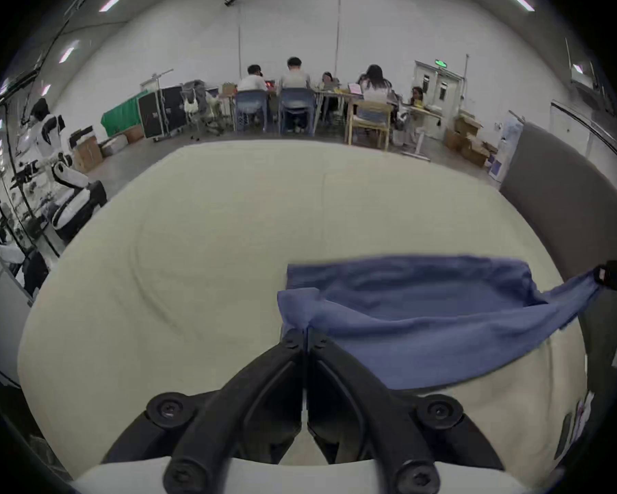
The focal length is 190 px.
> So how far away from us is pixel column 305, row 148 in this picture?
Around 81.8 cm.
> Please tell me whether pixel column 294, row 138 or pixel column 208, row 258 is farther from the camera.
Pixel column 294, row 138.
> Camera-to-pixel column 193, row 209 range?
Around 45.8 cm.
